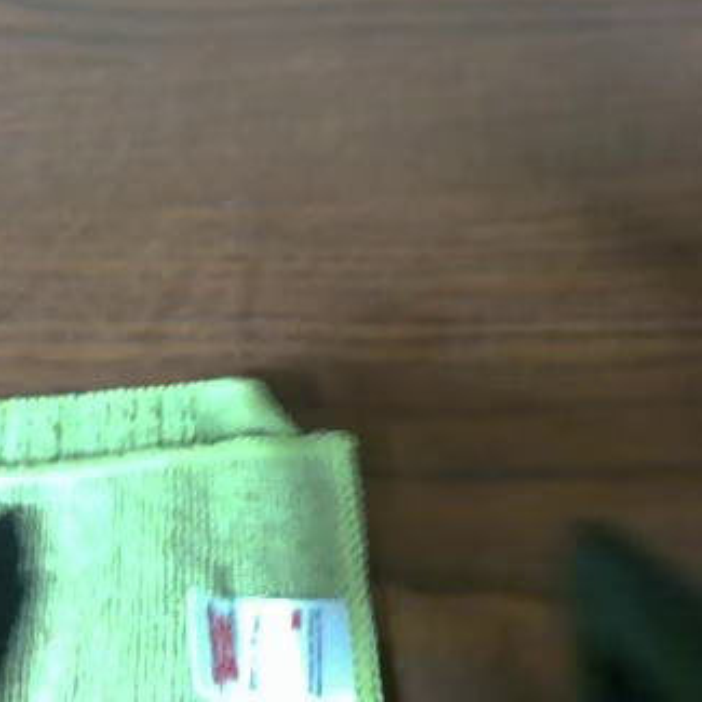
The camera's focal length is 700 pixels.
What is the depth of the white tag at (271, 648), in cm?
16.3
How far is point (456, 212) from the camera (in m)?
0.20
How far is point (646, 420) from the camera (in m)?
0.17
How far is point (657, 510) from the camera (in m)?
0.16
